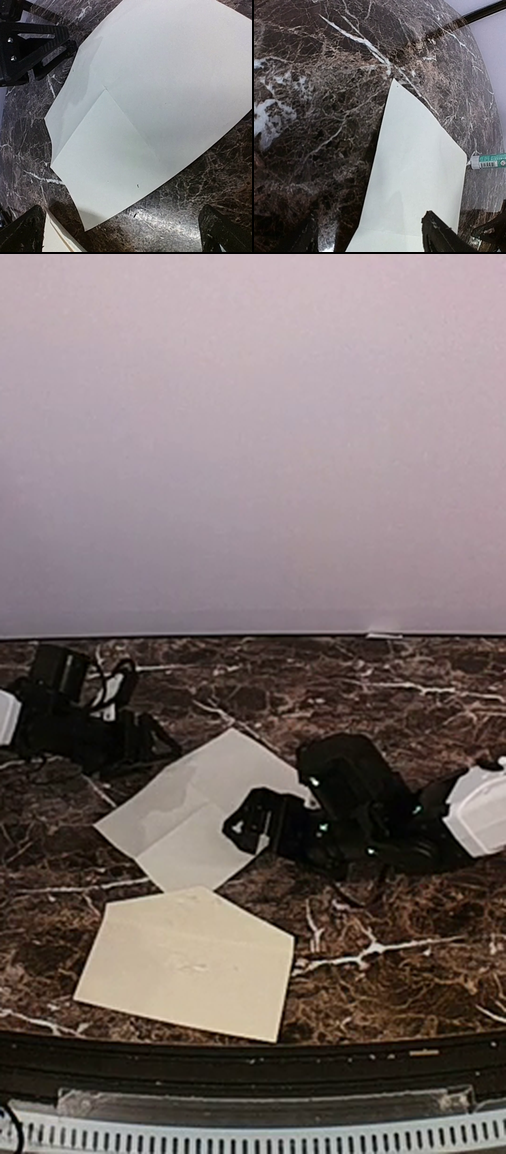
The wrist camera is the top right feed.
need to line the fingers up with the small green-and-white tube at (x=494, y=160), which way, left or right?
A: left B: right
B
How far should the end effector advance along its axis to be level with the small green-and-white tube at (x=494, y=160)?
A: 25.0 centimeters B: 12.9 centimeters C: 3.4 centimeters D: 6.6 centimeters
B
